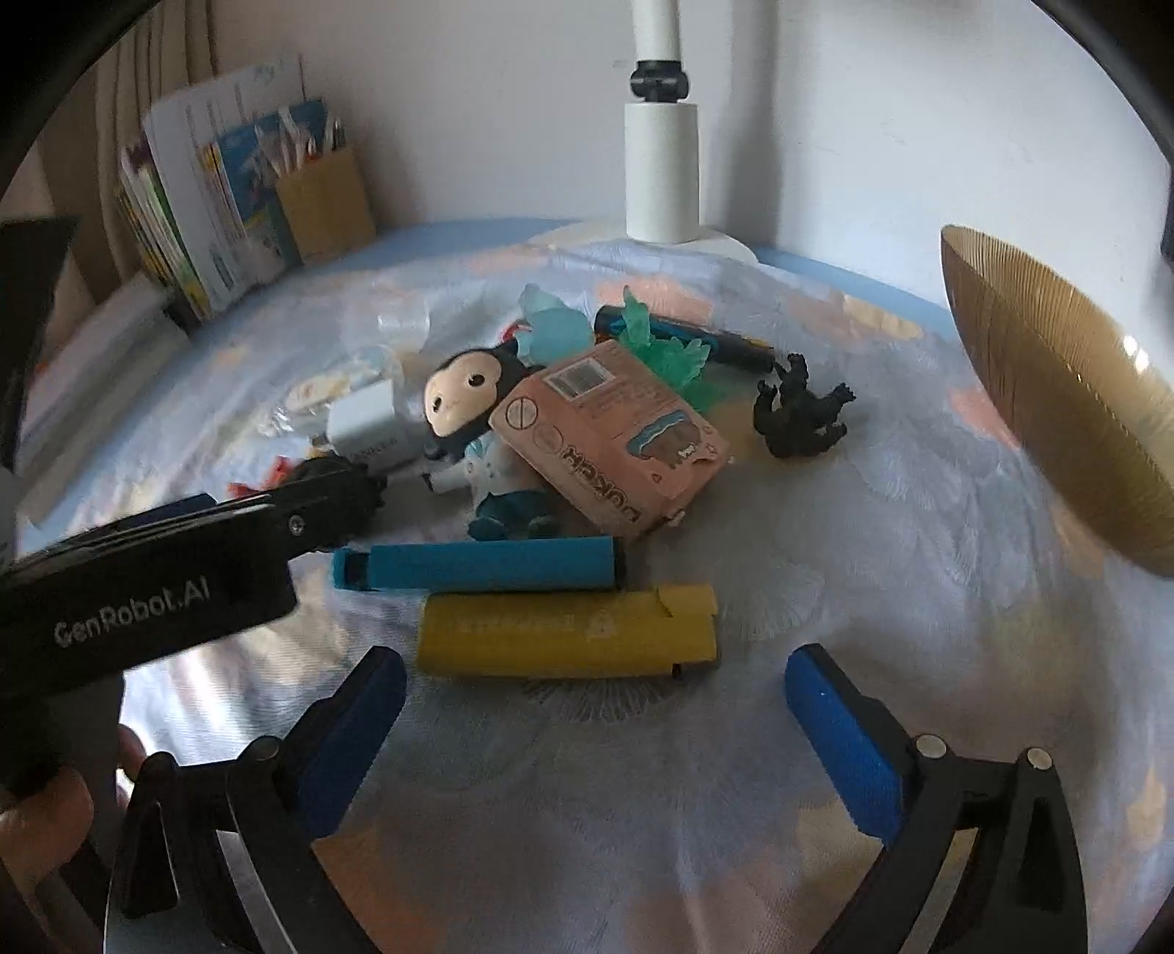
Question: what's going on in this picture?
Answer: A gripper with blue-padded jaws is open over a cloth-covered table holding a pile of small toys, markers and a pink box, with a second gripper arm reaching in from the left.

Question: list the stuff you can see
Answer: A yellow highlighter-like item, a blue marker-like item, a pink box, a doll figure, a small black figurine, green and light blue translucent toys, a white charger-like block, a dark cylinder, books, a pen holder, a white stand, a gold ribbed dish-like object and gripper parts.

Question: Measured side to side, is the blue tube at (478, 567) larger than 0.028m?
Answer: no

